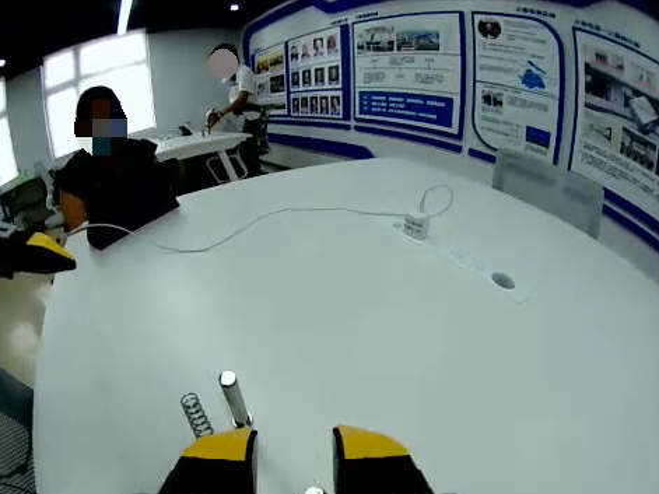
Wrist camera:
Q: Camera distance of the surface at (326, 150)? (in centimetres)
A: 328.9 centimetres
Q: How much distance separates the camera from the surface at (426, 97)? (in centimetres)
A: 207.9 centimetres
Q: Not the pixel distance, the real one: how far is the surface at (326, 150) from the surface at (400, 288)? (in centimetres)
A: 316.3 centimetres
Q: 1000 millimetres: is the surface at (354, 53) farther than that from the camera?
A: yes
